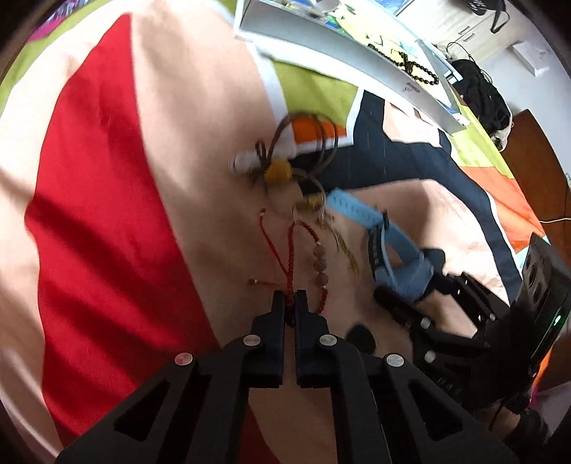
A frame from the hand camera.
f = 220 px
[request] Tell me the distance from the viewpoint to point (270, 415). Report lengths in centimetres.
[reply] Close to 9.2 centimetres.
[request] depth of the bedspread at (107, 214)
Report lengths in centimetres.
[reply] Maybe 9.0 centimetres.
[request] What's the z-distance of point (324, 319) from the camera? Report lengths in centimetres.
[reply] 9.4 centimetres from the camera.
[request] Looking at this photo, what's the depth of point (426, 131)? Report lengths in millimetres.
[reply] The camera is 232 millimetres from point (426, 131).
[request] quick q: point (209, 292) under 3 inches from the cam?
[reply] no
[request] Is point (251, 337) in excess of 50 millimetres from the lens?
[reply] yes
